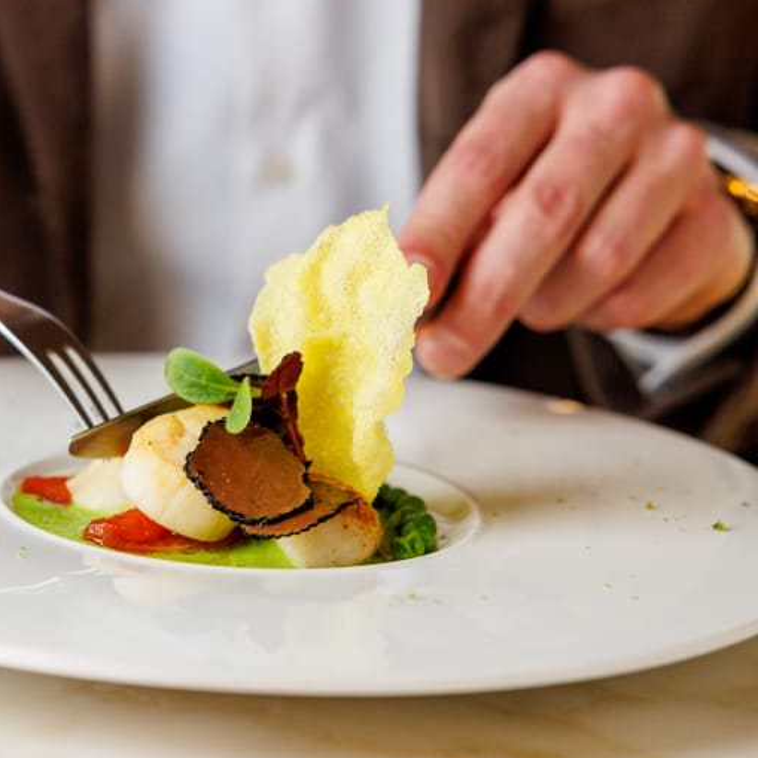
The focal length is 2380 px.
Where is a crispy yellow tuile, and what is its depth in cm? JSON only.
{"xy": [344, 343], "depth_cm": 61.9}
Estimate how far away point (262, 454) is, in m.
0.578
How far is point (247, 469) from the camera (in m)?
0.575
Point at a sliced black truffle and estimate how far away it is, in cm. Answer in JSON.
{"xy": [247, 474], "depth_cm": 57.4}
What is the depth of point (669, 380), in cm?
89.9
